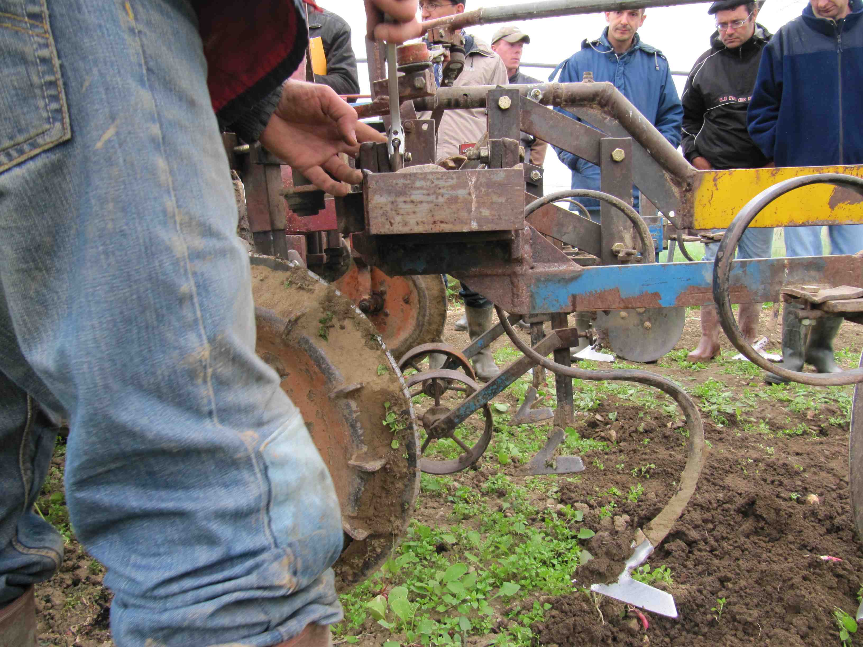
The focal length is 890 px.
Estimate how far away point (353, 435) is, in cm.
173.8
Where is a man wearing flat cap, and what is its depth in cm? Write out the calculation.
Pixel: (512, 59)
Endpoints: (506, 25), (538, 165)
Size in the image = sqrt((538 - 506)**2 + (165 - 25)**2) = 144 px
True size ~ 68.9 cm
Distance = focal length * true size / size in the image = 890 * 68.9 / 144 = 425.8 cm
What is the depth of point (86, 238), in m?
1.190
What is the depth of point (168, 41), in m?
1.224
